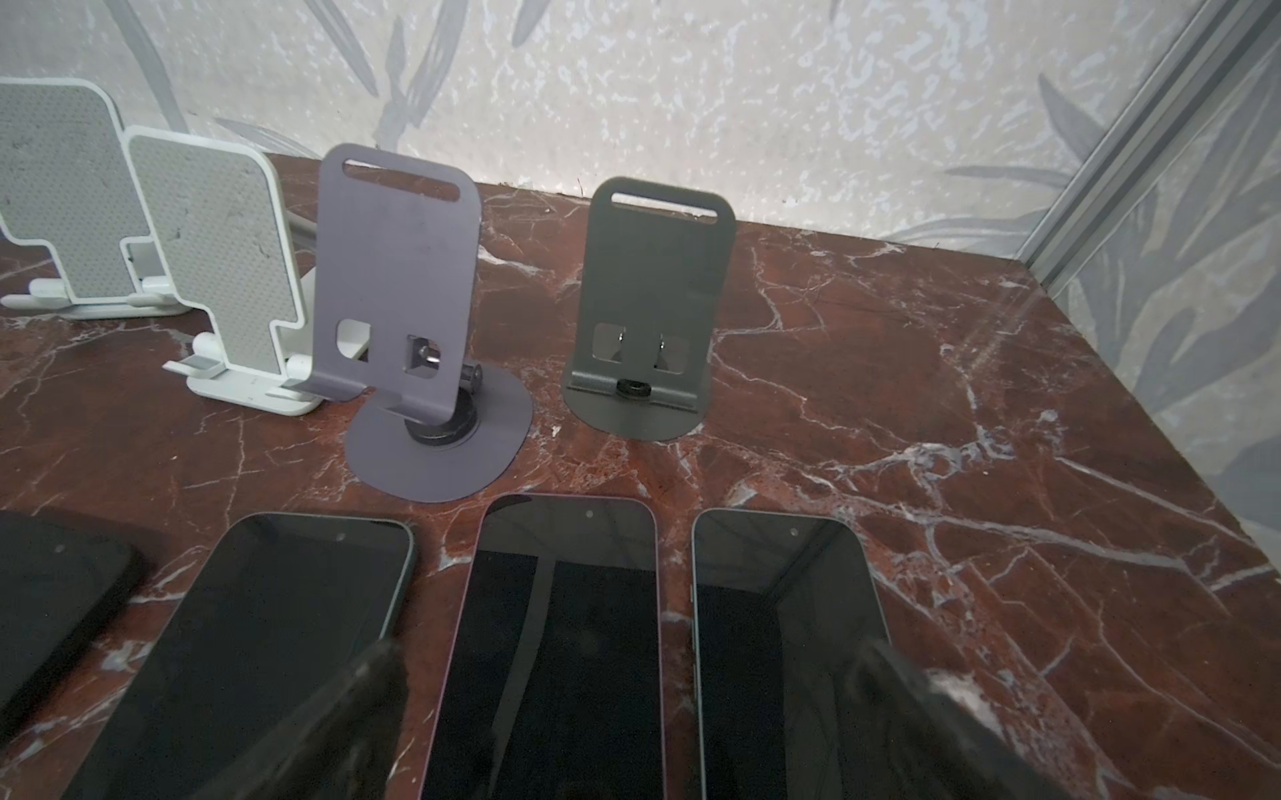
> Is the breadth of the grey phone stand at (x=656, y=259) smaller than 30 millimetres?
No
> Whats the length of the grey phone stand at (x=656, y=259)
About 111 millimetres
> At what distance from the camera does the grey phone stand at (x=656, y=259) appear?
About 183 millimetres
